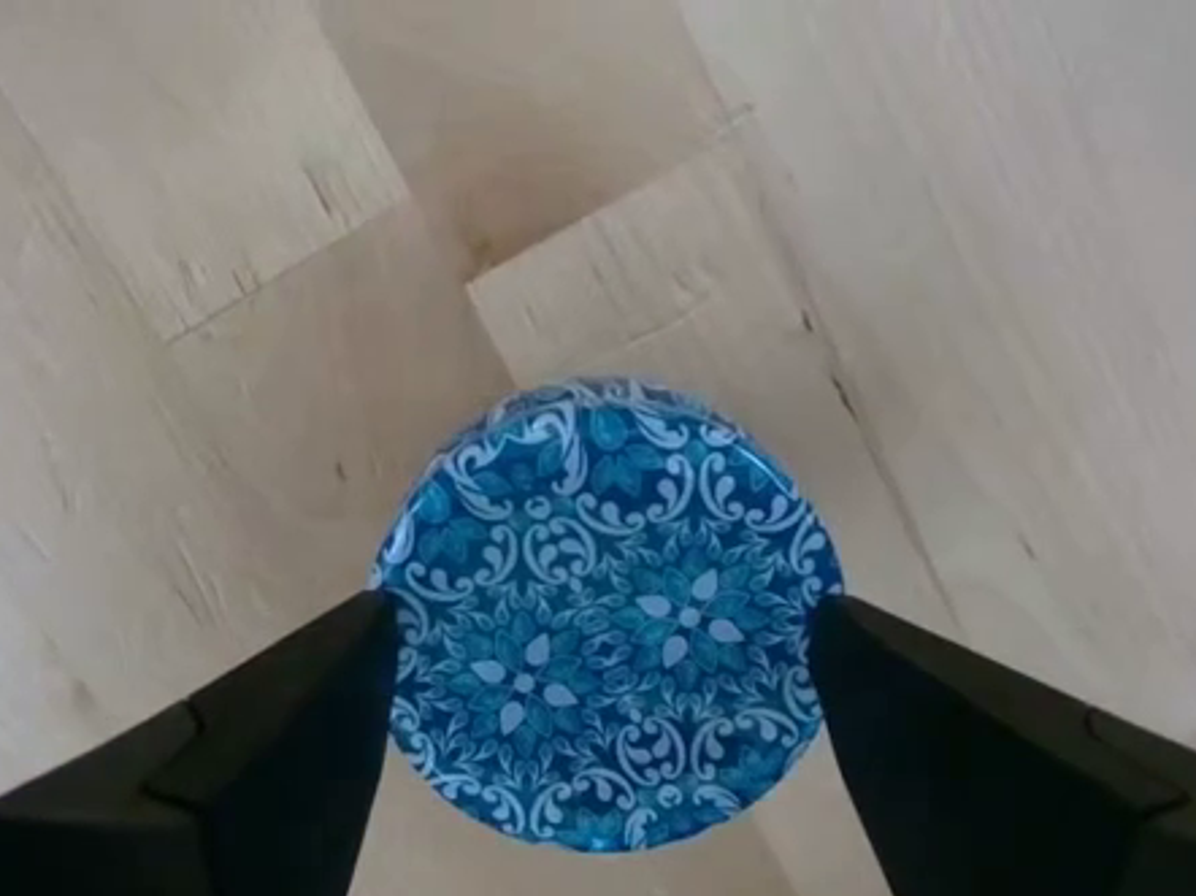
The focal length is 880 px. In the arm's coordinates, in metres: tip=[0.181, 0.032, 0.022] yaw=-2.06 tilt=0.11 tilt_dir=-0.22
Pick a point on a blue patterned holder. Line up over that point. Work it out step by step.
Blue patterned holder: at (610, 621)
Spot straight below the gripper: (619, 633)
Offset right in the image: about -0.001 m
Offset up in the image: about 0.002 m
Image right, in the arm's axes = (cos(yaw), sin(yaw)) = (cos(-2.06), sin(-2.06)) = (-0.470, -0.883)
Image up, in the arm's axes = (-sin(yaw), cos(yaw)) = (0.883, -0.470)
Move = offset right * image right + offset up * image up = -0.001 * (-0.470, -0.883) + 0.002 * (0.883, -0.470) = (0.002, 0.000) m
Goal = tip + move = (0.181, 0.032) + (0.002, 0.000) = (0.183, 0.032) m
Distance to move = sqrt(0.002^2 + 0.000^2) = 0.002 m
Lined up to begin with (within 0.02 m)? 0.002 < 0.02, so yes
